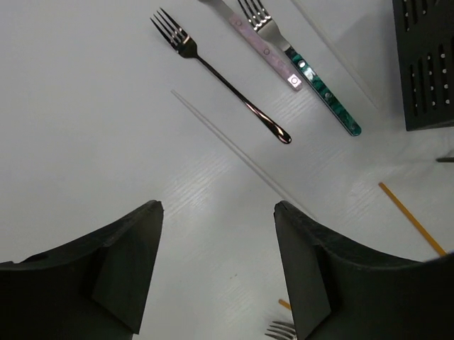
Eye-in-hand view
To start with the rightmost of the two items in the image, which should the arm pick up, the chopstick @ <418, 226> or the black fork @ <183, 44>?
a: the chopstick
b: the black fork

a

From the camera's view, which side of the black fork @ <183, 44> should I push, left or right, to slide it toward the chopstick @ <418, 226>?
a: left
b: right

a

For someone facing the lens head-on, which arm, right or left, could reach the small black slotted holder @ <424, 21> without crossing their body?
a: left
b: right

a

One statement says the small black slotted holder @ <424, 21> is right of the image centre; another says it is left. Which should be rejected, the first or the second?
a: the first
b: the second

b

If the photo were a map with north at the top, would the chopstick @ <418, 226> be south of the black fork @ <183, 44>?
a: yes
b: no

a

